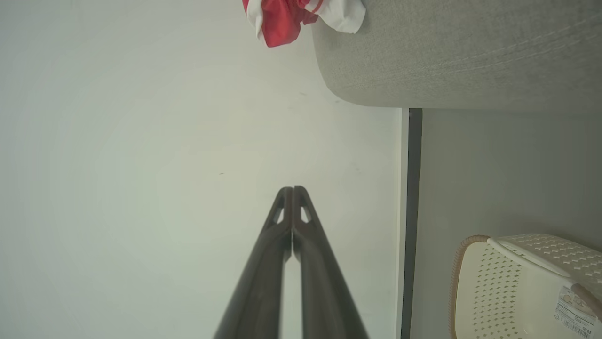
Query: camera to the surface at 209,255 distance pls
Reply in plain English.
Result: The camera is 66.0cm from the surface at 209,255.
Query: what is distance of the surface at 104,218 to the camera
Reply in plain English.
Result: Somewhere near 58.8cm.
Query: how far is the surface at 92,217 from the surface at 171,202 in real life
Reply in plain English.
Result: Straight line: 20.6cm.
